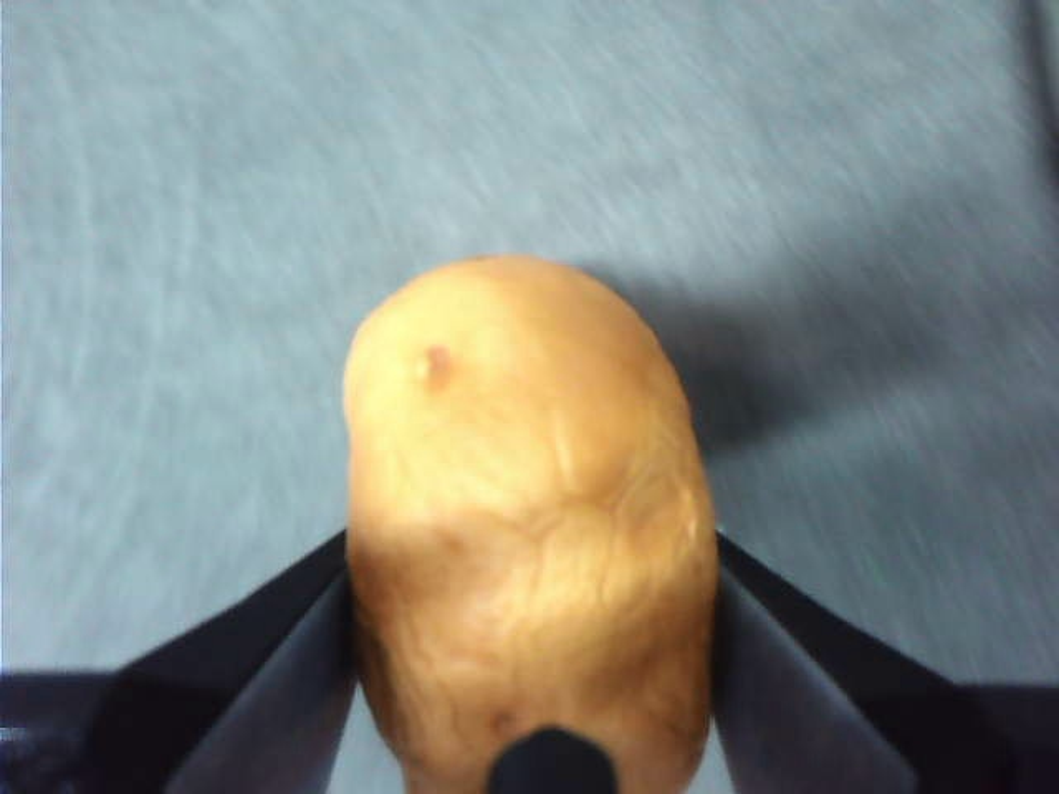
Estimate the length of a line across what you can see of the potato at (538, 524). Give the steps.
True size ≈ 4.9 cm
Edges: (347, 529), (713, 521)
Size in pixels = √((713 - 347)² + (529 - 521)²) = 366 px
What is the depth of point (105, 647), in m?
0.149
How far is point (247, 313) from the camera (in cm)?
14.4
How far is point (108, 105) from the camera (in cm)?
13.9
